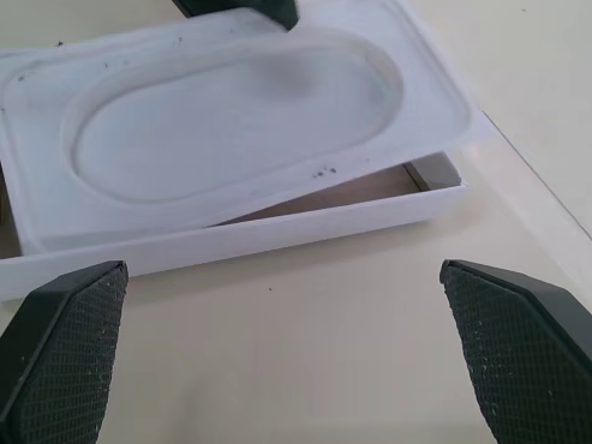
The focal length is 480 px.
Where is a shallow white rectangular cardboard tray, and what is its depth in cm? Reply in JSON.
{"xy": [195, 124], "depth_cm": 17.9}
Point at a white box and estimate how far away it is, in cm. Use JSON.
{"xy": [315, 217], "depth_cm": 17.2}
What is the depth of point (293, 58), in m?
0.194
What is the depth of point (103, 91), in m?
0.180
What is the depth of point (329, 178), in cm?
16.5
